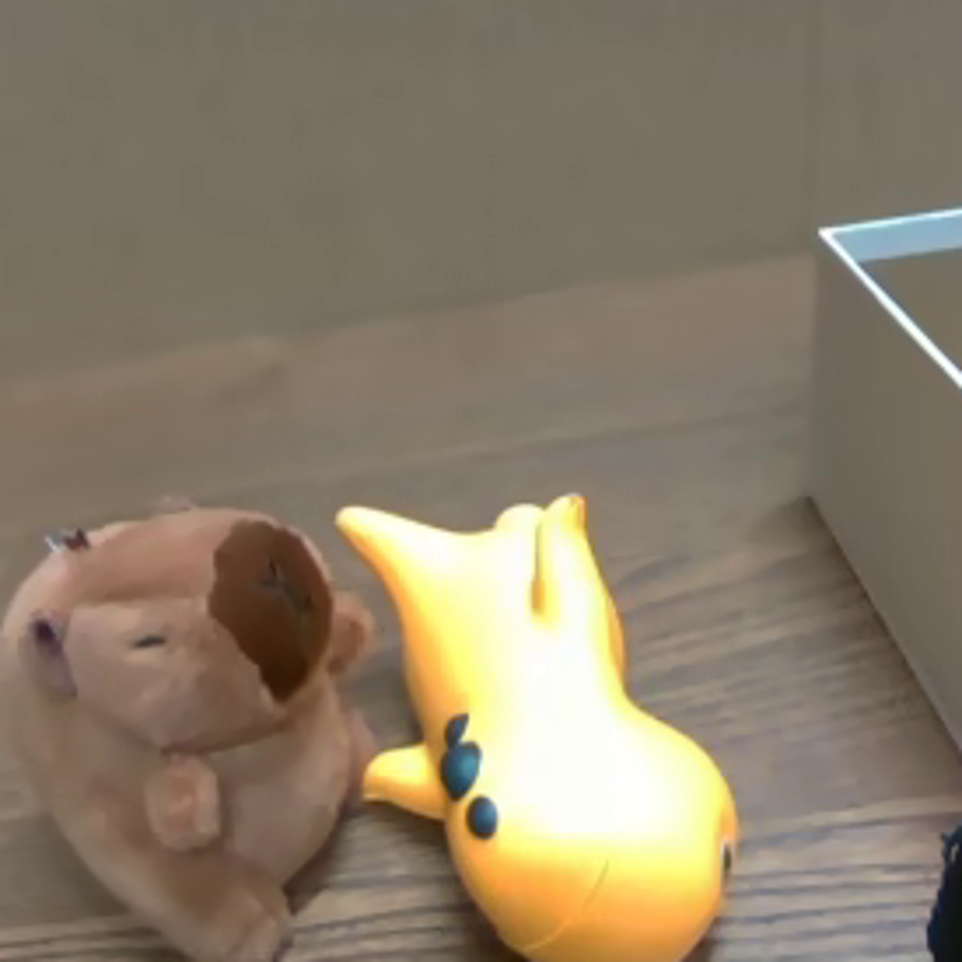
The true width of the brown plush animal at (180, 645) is 9.9 cm.
